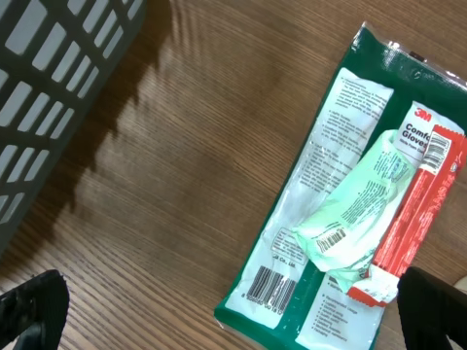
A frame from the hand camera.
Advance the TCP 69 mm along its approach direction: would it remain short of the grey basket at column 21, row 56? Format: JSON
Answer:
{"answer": true}
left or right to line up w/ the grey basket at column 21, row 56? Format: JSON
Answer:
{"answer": "left"}
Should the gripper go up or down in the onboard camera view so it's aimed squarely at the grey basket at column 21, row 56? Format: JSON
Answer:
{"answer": "up"}
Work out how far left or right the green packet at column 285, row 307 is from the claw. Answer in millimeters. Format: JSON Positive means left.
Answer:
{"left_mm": -44}
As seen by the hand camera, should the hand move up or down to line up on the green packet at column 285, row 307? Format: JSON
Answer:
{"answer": "down"}
